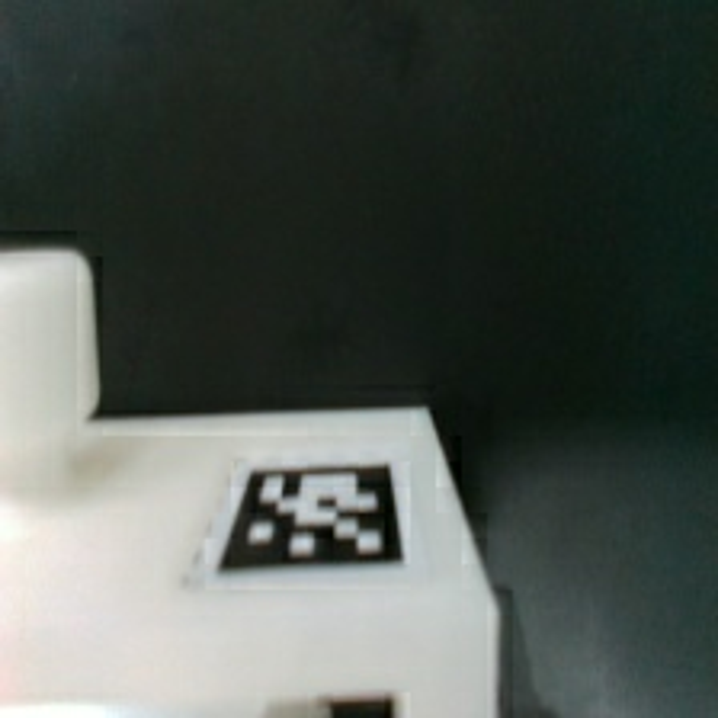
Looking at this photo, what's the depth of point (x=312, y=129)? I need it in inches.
3.3 in
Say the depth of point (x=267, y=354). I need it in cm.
8.8 cm
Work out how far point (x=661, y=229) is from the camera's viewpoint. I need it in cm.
8.4 cm
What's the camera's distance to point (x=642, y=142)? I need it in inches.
3.2 in
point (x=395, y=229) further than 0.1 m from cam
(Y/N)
N
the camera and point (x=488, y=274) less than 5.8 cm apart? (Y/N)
N
